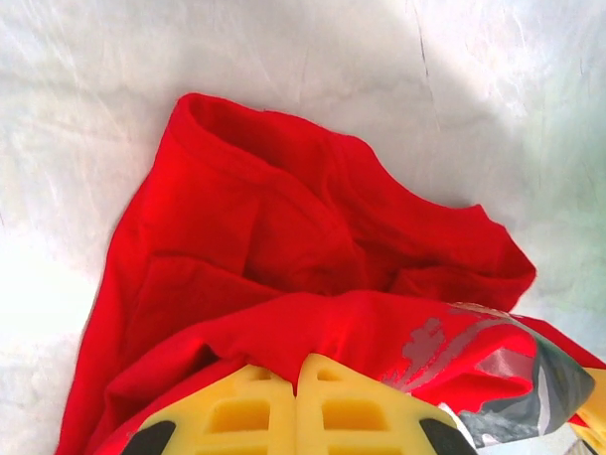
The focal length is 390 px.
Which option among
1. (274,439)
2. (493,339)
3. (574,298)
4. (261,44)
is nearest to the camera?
(274,439)

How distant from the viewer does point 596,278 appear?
1.203ft

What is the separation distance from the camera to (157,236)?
0.157m

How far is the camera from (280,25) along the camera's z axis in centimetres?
15.1

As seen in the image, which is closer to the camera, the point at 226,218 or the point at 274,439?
the point at 274,439

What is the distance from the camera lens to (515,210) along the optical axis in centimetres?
26.7

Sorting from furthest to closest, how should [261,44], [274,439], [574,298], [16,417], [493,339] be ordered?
[574,298]
[16,417]
[261,44]
[493,339]
[274,439]

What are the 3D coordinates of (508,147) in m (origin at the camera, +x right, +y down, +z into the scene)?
(0.124, -0.048, 0.238)

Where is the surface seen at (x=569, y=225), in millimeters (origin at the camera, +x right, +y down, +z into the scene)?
(207, -2, 306)

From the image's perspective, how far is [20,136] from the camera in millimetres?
129

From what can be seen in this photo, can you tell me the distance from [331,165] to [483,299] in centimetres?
12.0

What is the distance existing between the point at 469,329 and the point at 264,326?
0.221ft

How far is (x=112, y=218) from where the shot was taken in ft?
0.506

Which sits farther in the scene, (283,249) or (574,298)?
(574,298)

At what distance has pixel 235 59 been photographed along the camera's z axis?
0.491 feet

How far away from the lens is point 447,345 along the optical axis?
0.117m

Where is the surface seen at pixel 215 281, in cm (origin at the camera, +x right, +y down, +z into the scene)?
(-3.7, 2.3, 16.3)

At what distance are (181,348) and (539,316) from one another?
351mm

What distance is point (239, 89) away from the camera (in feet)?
0.508

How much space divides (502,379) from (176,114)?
0.147 meters

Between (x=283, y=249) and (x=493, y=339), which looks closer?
(x=493, y=339)

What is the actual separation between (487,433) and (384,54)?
0.528ft

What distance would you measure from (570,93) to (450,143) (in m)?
0.094
